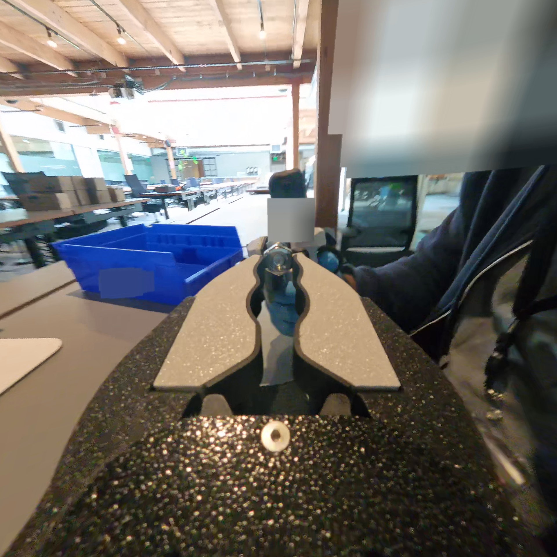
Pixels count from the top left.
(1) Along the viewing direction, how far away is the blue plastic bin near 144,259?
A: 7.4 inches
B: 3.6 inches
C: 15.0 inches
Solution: C
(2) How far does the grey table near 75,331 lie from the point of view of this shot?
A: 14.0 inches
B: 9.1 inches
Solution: A
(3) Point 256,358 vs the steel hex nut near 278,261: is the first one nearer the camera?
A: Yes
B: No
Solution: A
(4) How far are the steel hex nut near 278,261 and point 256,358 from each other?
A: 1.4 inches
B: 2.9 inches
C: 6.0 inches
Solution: B
